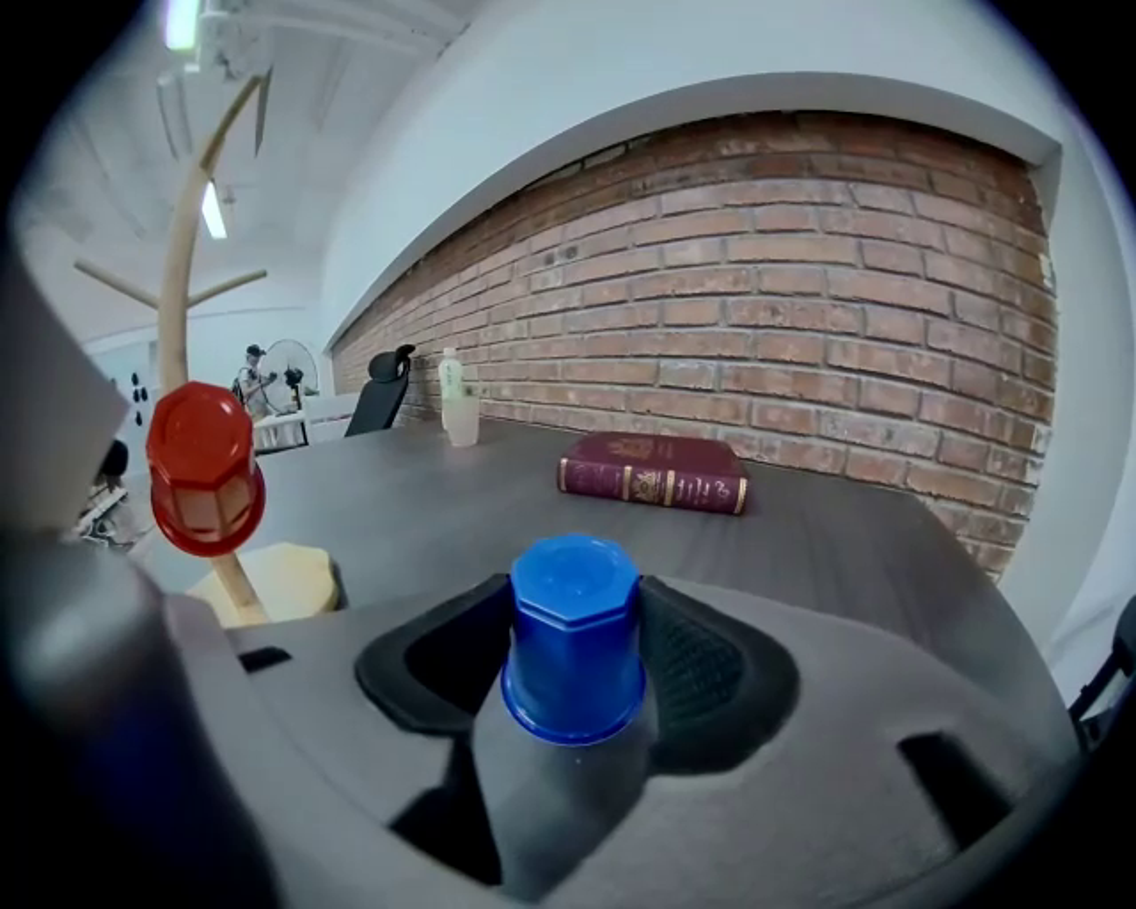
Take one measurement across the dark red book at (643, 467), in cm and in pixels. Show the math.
Actual size ≈ 21.2 cm
Edge pixels: (562, 459), (746, 479)
Size in pixels = sqrt((746 - 562)^2 + (479 - 459)^2) = 185 px
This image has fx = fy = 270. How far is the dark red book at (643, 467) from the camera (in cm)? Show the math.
Depth = focal length * actual size / size in pixels = 270 * 21.2 / 185 = 30.9 cm
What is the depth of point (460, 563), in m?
0.201
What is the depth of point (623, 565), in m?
0.098
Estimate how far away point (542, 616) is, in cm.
8.0
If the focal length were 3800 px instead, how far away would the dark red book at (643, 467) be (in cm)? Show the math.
Depth = focal length * actual size / size in pixels = 3800 * 21.2 / 185 = 435.5 cm
